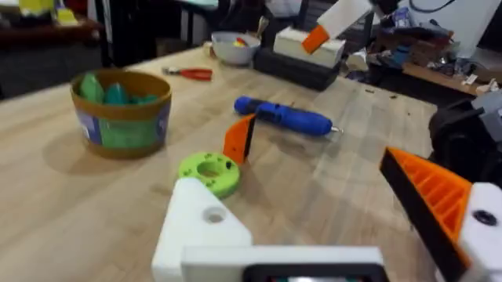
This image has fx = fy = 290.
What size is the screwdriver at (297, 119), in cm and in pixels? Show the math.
Real size ≈ 23.9 cm
Opposite edges: (235, 104), (342, 131)
Size in pixels = √((342 - 235)² + (131 - 104)²) = 110 px
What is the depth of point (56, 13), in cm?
139.2
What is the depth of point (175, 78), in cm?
73.2
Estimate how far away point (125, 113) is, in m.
0.38
